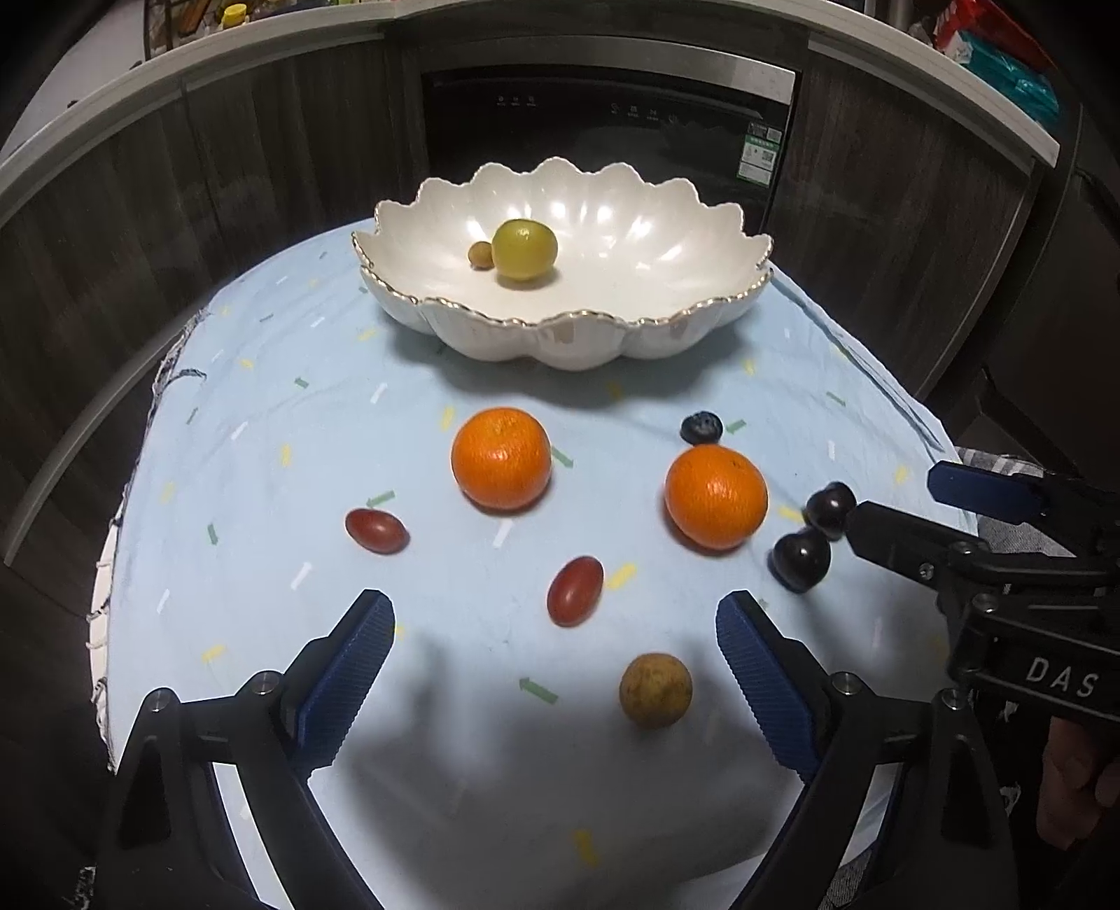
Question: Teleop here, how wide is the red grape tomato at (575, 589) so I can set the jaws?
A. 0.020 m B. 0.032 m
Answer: A

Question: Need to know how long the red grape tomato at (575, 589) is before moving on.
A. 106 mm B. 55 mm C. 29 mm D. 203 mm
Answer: C

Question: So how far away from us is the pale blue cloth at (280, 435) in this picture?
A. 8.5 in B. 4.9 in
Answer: A

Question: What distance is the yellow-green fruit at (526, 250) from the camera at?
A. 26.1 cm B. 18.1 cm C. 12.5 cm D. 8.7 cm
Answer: A

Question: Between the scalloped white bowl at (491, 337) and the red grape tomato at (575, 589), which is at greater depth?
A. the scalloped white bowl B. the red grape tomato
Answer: A

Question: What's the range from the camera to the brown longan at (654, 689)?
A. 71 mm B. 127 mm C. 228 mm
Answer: B

